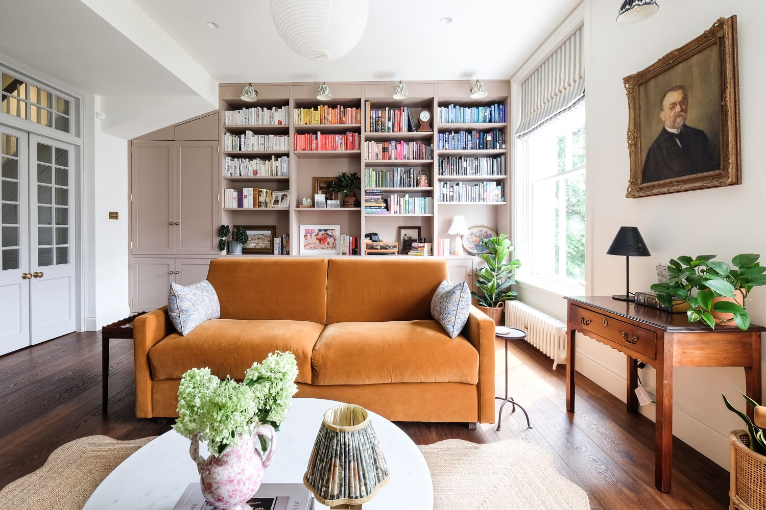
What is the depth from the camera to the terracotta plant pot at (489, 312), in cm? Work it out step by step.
Opposite edges: (477, 307), (504, 307)
Actual size across the view ≈ 29.8 cm
Size in the image = 504 − 477 = 27 px
Focal length ≈ 350 px
Depth = focal length × actual size / size in the image = 350 × 29.8 / 27 = 386.3 cm
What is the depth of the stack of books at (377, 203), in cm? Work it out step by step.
Opposite edges: (376, 189), (376, 214)
Actual size across the view ≈ 29.9 cm
Size in the image = 214 − 189 = 25 px
Depth = focal length × actual size / size in the image = 350 × 29.9 / 25 = 418.6 cm
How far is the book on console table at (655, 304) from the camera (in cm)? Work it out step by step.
Opposite edges: (633, 294), (688, 309)
Actual size across the view ≈ 28.9 cm
Size in the image = √((688 − 633)² + (309 − 294)²) = 57 px
Depth = focal length × actual size / size in the image = 350 × 28.9 / 57 = 177.5 cm
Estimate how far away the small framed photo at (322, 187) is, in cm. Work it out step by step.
Opposite edges: (312, 178), (336, 178)
Actual size across the view ≈ 31.1 cm
Size in the image = 336 − 312 = 24 px
Depth = focal length × actual size / size in the image = 350 × 31.1 / 24 = 453.5 cm
